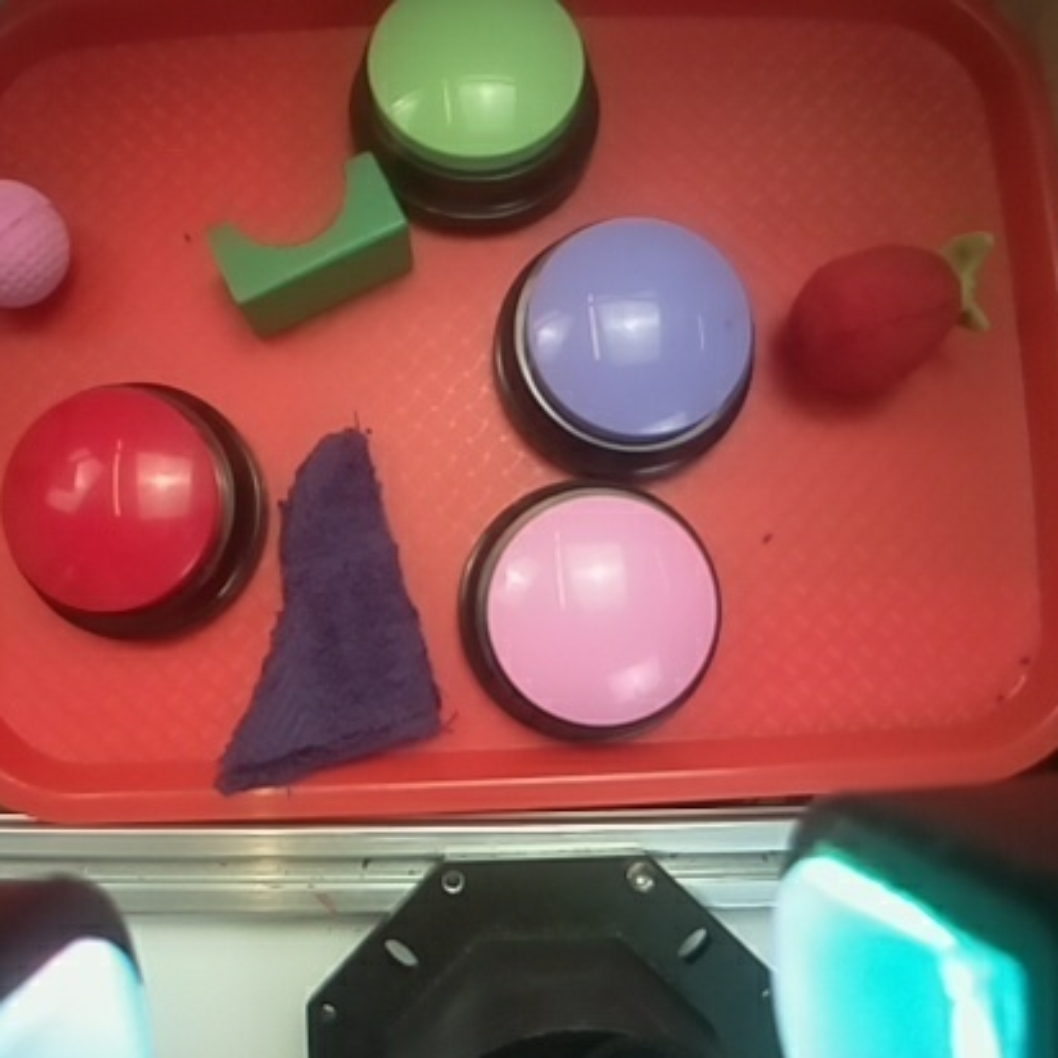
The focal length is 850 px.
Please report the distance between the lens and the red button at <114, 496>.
Roughly 26.4 cm.

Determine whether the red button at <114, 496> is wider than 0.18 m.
No.

